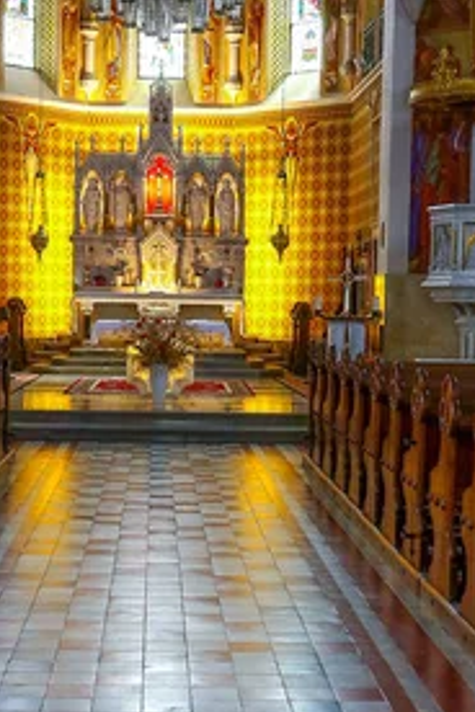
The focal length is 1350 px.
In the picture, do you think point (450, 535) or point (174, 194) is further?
point (174, 194)

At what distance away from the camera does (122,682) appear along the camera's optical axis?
581 centimetres

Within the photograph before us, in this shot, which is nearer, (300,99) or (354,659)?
(354,659)

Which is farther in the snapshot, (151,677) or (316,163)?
(316,163)

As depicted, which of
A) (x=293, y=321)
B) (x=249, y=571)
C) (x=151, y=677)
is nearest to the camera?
(x=151, y=677)

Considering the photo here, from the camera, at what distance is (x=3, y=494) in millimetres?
11088

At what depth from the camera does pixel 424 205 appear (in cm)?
1968

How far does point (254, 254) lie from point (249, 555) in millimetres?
18167

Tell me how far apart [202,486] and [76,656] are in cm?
553

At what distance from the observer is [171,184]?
25.6 m

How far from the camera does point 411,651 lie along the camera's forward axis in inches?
252

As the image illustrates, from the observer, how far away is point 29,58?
26469 mm

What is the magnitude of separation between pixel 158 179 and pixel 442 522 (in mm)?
19204

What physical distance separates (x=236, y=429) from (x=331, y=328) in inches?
210

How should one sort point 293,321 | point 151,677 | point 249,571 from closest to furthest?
point 151,677, point 249,571, point 293,321

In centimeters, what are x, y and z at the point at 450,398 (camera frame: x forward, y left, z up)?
(706, -110, -22)

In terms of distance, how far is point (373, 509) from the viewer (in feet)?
30.8

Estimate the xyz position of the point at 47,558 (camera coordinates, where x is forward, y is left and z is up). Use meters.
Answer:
(8.42, 1.19, -1.27)

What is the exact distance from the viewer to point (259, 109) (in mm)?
26532

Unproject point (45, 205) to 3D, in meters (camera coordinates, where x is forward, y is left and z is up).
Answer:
(25.88, 3.69, 2.89)

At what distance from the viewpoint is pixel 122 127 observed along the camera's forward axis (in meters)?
26.9

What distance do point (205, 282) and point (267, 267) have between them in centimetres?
137

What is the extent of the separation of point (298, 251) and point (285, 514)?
16.3 metres
